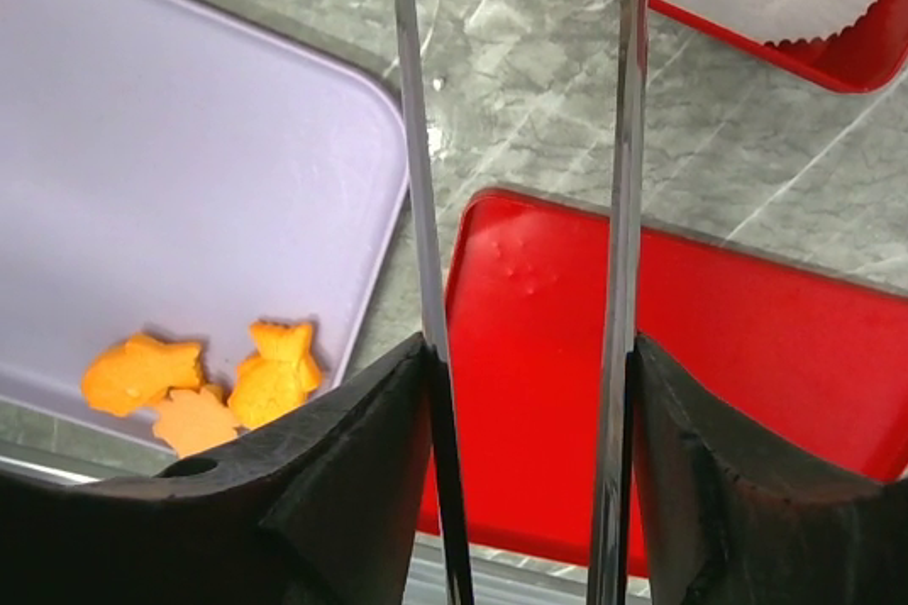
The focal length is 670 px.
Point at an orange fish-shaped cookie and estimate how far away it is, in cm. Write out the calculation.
Location: (138, 371)
Endpoints: (83, 394), (201, 347)
Span in pixels = sqrt((201 - 83)^2 + (394 - 347)^2) = 127 px
Real span ≈ 6.2 cm
Distance = focal length * real span / span in pixels = 670 * 6.2 / 127 = 32.7 cm
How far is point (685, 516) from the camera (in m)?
0.079
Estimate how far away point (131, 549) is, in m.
0.048
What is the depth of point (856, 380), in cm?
32.6
